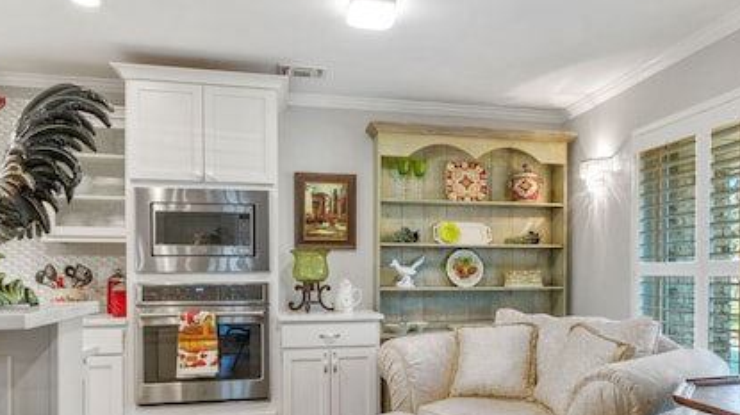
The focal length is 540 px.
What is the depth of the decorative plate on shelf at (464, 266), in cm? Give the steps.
Opposite edges: (464, 248), (464, 288)
Physical size ≈ 30.7 cm
Size in pixels = 288 − 248 = 40 px
Depth = focal length × physical size ÷ size in pixels = 540 × 30.7 ÷ 40 = 414.4 cm
